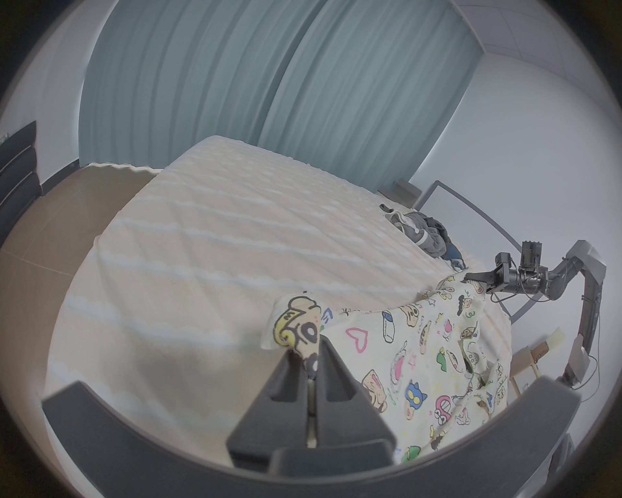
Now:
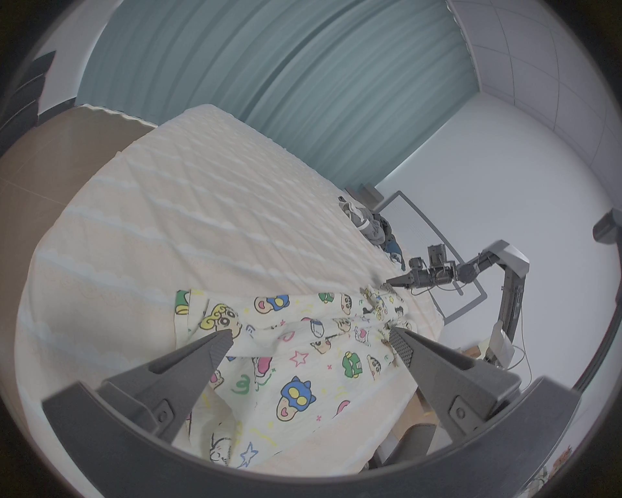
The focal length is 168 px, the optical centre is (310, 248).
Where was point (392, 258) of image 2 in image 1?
[454, 266]
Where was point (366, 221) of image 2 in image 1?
[423, 232]
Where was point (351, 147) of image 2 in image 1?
[376, 145]
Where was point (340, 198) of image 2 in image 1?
[383, 208]
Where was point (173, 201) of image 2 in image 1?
[175, 321]
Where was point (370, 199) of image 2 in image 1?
[406, 196]
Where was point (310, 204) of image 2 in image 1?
[361, 233]
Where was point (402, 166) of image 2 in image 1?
[433, 152]
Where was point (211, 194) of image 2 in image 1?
[233, 280]
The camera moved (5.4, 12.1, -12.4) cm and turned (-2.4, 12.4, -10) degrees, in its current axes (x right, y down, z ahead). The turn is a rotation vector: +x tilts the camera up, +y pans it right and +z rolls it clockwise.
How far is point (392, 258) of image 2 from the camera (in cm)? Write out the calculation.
In image 1: (454, 266)
Lens distortion: too large to triangulate
Estimated depth ≈ 101.3 cm
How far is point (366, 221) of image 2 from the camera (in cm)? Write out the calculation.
In image 1: (423, 232)
Lens distortion: too large to triangulate
Estimated depth ≈ 85.1 cm
